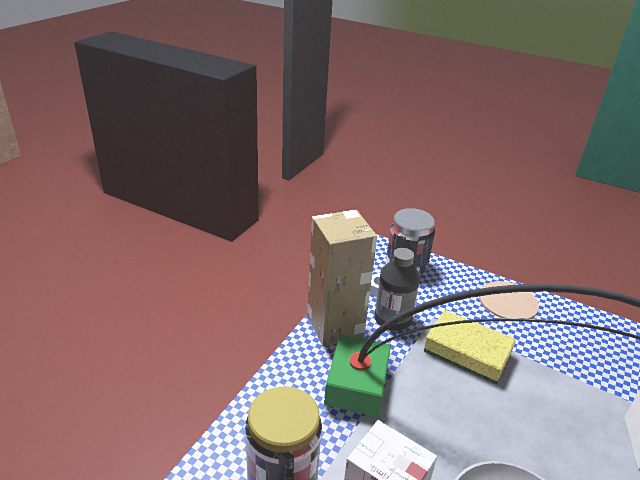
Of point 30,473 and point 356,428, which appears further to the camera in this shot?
point 30,473

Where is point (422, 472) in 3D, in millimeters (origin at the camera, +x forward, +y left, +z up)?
(614, -113, -255)

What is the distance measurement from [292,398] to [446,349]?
29.5 cm

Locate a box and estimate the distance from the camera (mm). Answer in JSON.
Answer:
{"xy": [340, 275], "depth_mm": 765}

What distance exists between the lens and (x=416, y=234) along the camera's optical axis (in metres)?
0.93

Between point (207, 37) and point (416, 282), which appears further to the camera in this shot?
point (207, 37)

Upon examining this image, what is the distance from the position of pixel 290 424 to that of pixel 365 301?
0.904ft

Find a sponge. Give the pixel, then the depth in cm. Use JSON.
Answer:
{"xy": [470, 347], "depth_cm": 80.1}

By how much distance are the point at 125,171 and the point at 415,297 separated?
1817mm

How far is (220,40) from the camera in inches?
178.96

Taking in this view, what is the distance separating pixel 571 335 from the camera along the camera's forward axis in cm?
88.3

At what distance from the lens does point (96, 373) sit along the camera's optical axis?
165.7cm

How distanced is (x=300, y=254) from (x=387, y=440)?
5.141 ft

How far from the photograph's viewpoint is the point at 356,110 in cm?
345.5

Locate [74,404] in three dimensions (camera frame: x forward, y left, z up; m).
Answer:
(1.562, 0.686, -0.459)

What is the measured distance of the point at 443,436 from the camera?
71.4 cm

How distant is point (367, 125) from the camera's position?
10.736 ft

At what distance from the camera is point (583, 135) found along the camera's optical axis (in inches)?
130.39

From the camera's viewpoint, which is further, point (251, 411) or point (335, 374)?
point (335, 374)
